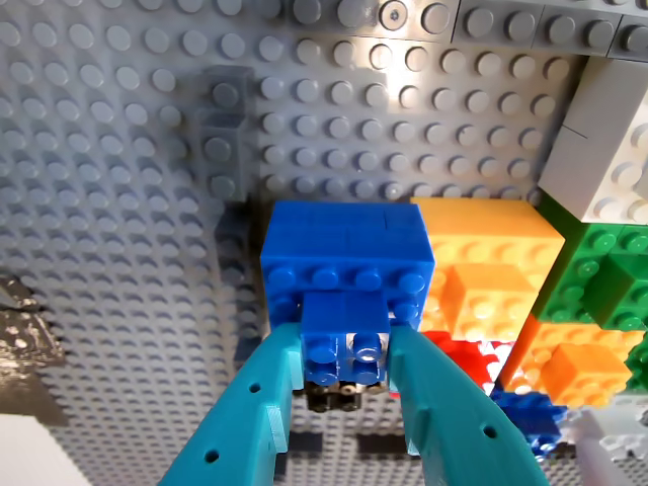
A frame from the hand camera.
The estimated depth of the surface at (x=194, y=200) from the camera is 9.3 centimetres.
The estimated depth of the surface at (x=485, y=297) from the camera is 7.4 centimetres.
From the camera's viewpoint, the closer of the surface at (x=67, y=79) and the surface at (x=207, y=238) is the surface at (x=67, y=79).
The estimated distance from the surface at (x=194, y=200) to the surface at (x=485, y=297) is 7.4 centimetres.
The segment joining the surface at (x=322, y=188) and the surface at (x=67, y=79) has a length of 6.1 centimetres.
